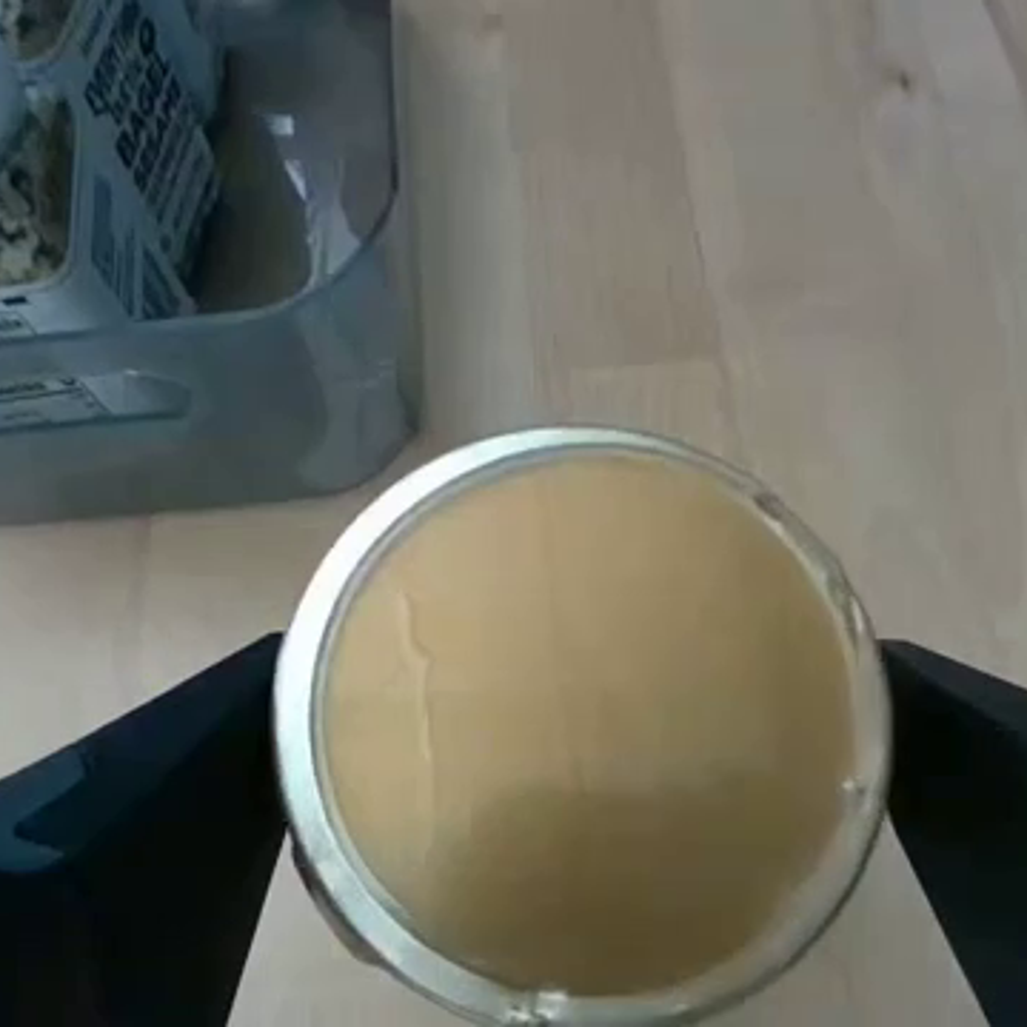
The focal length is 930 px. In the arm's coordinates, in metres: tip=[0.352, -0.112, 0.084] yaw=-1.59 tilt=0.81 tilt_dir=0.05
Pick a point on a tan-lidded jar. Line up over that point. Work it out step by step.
Tan-lidded jar: pixel (580, 694)
Spot straight below the gripper: (564, 684)
Gap right in the picture: about 0.001 m
Gap up in the picture: about -0.007 m
Picture right, in the arm's axes = (cos(yaw), sin(yaw)) = (cos(-1.59), sin(-1.59)) = (-0.019, -1.000)
Picture up, in the arm's axes = (-sin(yaw), cos(yaw)) = (1.000, -0.019)
Move = gap right * picture right + gap up * picture up = 0.001 * (-0.019, -1.000) + (-0.007) * (1.000, -0.019) = (-0.007, -0.001) m
New position = tip + move = (0.352, -0.112) + (-0.007, -0.001) = (0.345, -0.113) m
Distance to move = sqrt((-0.007)^2 + (-0.001)^2) = 0.007 m
Lined up before the move (within 0.02 m)? 0.007 < 0.02, so yes
